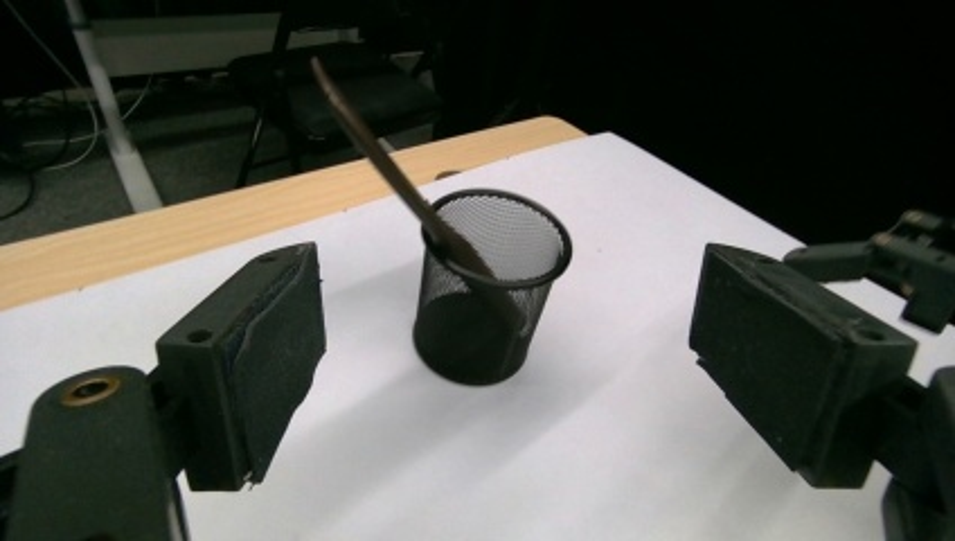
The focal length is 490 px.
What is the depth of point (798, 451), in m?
0.077
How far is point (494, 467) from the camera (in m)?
0.287
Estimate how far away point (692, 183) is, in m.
0.585
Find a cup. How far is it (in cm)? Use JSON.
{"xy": [478, 309], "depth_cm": 27.8}
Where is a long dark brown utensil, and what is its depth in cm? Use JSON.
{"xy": [449, 242], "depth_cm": 26.3}
